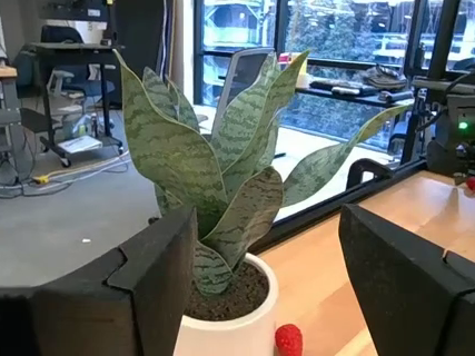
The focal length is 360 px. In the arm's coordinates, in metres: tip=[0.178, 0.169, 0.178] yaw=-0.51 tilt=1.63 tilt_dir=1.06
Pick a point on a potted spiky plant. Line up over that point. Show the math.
Potted spiky plant: pixel (214, 190)
Spot straight below the gripper: below the picture
Offset right in the picture ≈ -0.023 m
Offset up in the picture ≈ 0.097 m
Picture right, in the arm's axes = (cos(yaw), sin(yaw)) = (cos(-0.51), sin(-0.51)) = (0.873, -0.488)
Picture up, in the arm's axes = (-sin(yaw), cos(yaw)) = (0.488, 0.873)
Move = offset right * picture right + offset up * picture up = -0.023 * (0.873, -0.488) + 0.097 * (0.488, 0.873) = (0.027, 0.096) m
Target = tip + move = (0.178, 0.169) + (0.027, 0.096) = (0.205, 0.265) m
Distance to move = sqrt(0.027^2 + 0.096^2) = 0.100 m
Lined up to begin with (within 0.02 m)? 0.100 >= 0.02, so no
